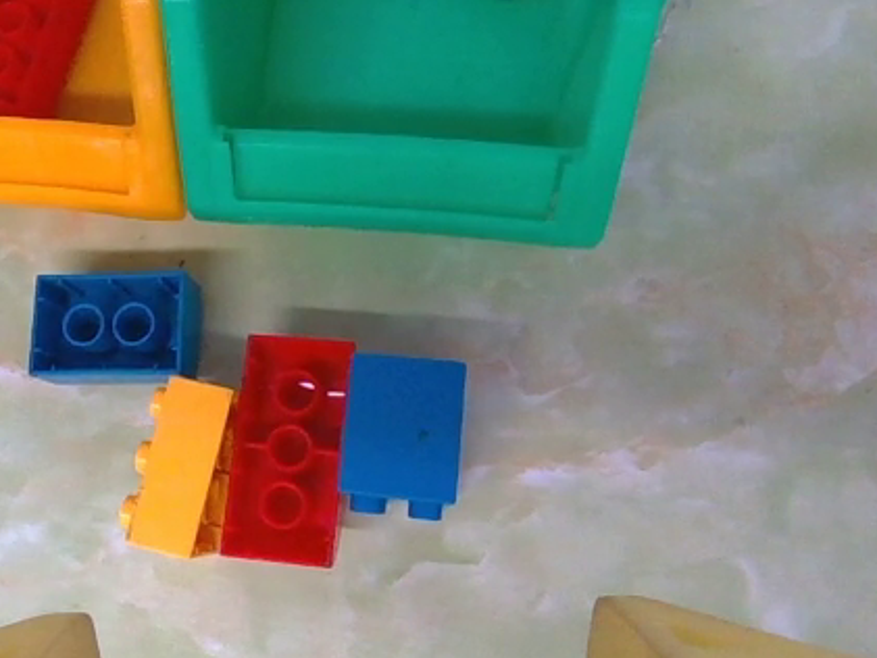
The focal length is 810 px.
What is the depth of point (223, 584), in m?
0.247
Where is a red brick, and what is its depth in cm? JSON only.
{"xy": [288, 448], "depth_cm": 23.5}
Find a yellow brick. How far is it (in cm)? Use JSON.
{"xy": [178, 465], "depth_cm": 22.5}
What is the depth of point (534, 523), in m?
0.240
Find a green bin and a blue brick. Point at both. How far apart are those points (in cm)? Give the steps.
Green bin: pixel (384, 169), depth ≈ 22.6 cm
Blue brick: pixel (403, 432), depth ≈ 22.0 cm
Gap in the image plane ≈ 7.2 cm
Depth gap = 22.6 - 22.0 = 0.6 cm
Distance = √(gap in the image plane² + depth gap²) = √(7.2² + 0.6²) = 7.2 cm
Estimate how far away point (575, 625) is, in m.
0.233
